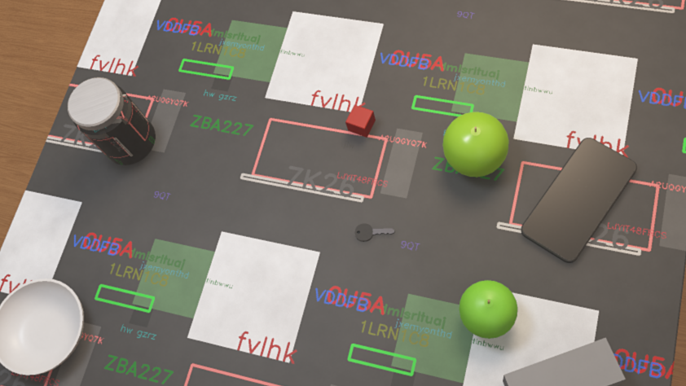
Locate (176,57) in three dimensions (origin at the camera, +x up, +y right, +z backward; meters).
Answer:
(0.193, -0.238, -1.135)

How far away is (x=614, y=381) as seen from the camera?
842 millimetres

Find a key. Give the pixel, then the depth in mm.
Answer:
(370, 232), 990 mm

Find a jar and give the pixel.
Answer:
(111, 120)

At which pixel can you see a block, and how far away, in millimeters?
(568, 374), 851 millimeters

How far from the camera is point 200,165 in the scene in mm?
1065

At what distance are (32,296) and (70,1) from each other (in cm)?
148.3

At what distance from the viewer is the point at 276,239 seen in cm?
100.9

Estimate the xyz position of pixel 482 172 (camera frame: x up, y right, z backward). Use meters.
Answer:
(0.025, 0.168, -0.957)

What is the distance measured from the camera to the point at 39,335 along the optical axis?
1006 millimetres

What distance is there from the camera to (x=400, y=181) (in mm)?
1013

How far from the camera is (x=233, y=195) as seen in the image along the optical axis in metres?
1.041

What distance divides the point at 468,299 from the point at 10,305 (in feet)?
1.885

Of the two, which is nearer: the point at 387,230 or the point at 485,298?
the point at 485,298

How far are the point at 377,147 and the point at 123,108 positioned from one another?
0.325m

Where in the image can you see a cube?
(360,120)

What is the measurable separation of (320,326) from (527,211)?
28.8 centimetres

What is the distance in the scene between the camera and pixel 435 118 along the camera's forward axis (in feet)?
3.404

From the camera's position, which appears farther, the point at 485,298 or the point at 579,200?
the point at 579,200

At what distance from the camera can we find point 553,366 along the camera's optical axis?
2.810 feet
